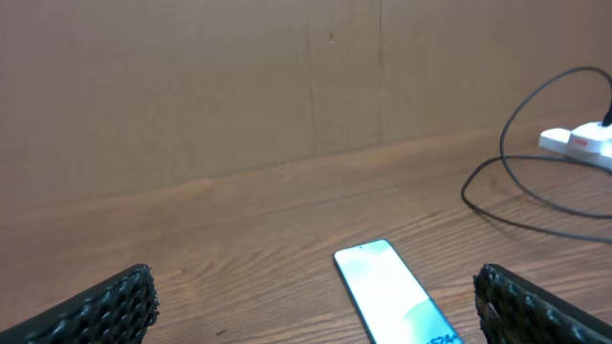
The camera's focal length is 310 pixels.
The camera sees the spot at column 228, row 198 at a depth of 542 millimeters.
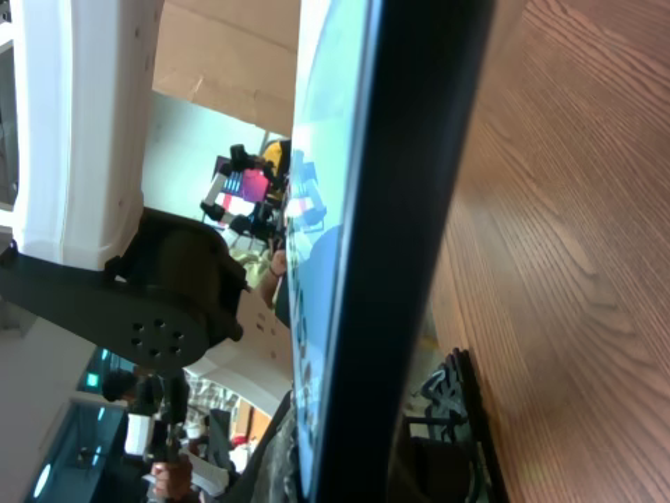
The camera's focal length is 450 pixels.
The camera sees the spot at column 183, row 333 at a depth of 276 millimeters.
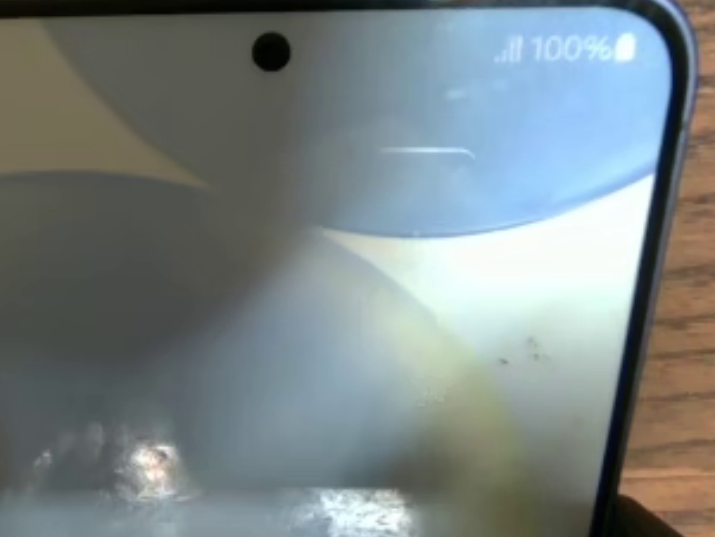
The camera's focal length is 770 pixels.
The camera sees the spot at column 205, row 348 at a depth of 76 millimeters.
